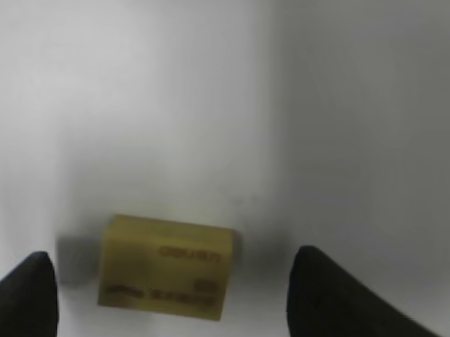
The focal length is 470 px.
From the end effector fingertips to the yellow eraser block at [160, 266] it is 14 mm.
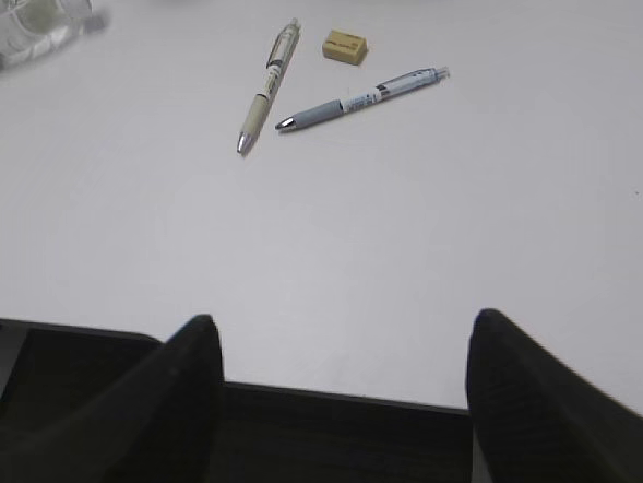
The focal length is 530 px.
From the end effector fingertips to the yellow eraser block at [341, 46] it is 369 mm.
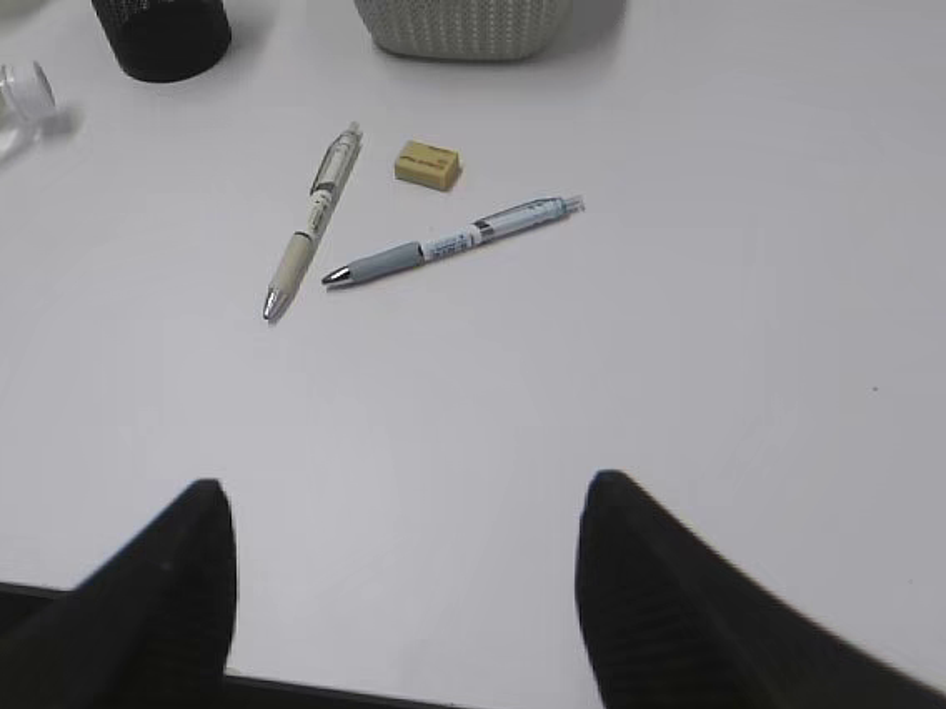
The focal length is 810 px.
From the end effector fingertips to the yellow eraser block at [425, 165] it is 356 mm.
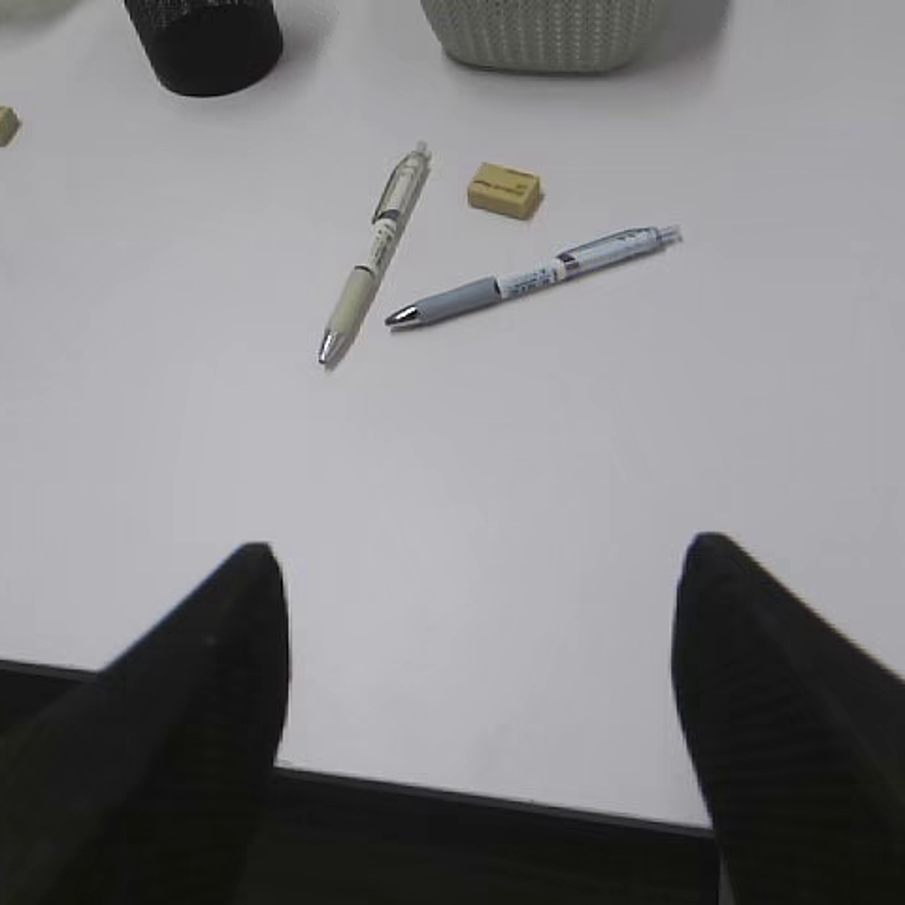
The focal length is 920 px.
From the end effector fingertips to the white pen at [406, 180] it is 377 mm.
